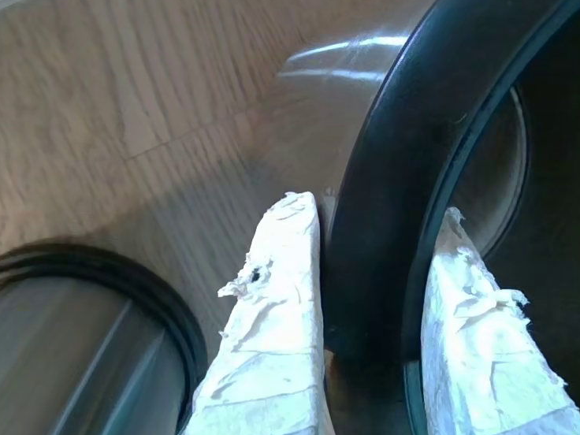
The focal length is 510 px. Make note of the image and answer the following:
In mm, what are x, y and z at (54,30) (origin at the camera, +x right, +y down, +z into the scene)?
(-175, -139, 398)

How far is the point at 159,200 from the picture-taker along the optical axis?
43.2 cm

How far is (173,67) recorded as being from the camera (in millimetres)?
407

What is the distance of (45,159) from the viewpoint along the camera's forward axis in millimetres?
418

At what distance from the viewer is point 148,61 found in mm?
406

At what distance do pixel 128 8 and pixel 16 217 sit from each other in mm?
189

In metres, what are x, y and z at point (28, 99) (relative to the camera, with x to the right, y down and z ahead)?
(-0.200, -0.090, 0.407)

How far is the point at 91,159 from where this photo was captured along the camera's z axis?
1.378ft

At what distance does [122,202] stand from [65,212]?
0.154 ft

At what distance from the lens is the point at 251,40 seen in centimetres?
40.8

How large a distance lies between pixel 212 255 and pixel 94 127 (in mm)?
140

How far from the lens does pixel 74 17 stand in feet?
1.302

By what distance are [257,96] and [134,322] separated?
0.209 meters

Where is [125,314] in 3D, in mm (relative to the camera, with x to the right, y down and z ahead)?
(-133, 80, 420)

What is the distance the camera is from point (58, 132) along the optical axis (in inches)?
16.28

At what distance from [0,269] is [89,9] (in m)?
0.218

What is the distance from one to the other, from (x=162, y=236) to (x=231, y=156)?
3.53 inches

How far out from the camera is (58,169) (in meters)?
0.420
